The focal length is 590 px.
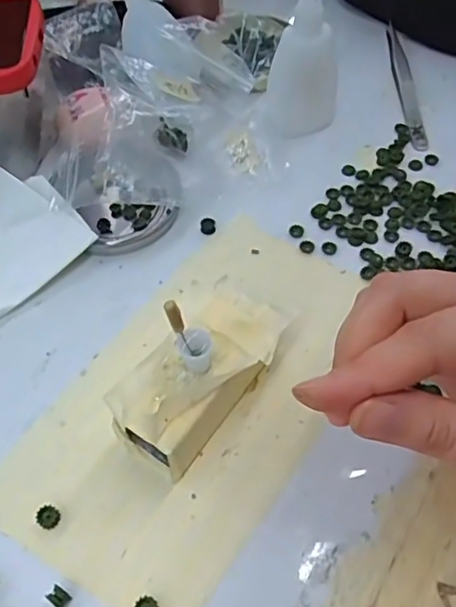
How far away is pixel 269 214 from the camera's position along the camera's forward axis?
33.5 centimetres

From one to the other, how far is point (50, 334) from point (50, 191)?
82 millimetres

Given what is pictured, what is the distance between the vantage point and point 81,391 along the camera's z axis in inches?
11.06

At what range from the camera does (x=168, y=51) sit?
1.223 feet

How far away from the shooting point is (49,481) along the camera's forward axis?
257mm

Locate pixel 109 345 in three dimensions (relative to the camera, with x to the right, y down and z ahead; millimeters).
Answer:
(-59, 21, 293)

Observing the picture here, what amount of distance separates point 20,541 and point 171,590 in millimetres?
66

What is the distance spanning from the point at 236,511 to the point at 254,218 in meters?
0.162

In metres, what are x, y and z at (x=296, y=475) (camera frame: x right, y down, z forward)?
(0.029, 0.074, 0.253)

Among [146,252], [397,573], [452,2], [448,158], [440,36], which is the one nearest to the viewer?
[397,573]

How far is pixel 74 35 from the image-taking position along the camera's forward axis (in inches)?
15.30

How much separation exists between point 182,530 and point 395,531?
0.087m

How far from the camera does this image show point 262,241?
0.327m

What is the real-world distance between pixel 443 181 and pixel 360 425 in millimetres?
216

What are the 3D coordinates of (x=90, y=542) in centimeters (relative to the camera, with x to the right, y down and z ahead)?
(-5.6, 9.8, 24.2)

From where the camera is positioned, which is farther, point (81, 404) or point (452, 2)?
point (452, 2)

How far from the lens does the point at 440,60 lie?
414mm

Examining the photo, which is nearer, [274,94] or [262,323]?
[262,323]

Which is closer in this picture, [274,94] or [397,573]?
[397,573]

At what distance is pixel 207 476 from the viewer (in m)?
0.255

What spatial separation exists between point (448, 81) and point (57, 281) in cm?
29.9

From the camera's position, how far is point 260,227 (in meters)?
0.333

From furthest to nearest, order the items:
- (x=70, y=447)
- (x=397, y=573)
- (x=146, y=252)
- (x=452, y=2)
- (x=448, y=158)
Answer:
1. (x=452, y=2)
2. (x=448, y=158)
3. (x=146, y=252)
4. (x=70, y=447)
5. (x=397, y=573)
